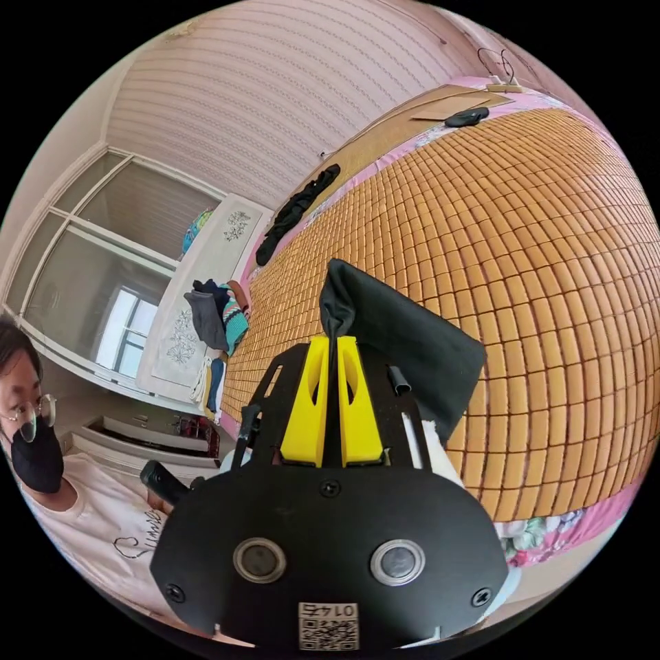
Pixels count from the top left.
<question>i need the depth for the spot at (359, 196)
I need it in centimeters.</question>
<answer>~51.8 cm</answer>
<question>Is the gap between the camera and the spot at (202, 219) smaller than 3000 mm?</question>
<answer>yes</answer>
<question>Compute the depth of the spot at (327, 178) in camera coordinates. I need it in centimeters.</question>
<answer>~79.4 cm</answer>
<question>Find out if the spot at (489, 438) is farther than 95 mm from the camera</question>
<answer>yes</answer>
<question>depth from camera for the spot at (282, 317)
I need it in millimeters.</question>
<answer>~610 mm</answer>
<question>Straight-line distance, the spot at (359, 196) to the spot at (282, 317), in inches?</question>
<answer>~18.3 in</answer>
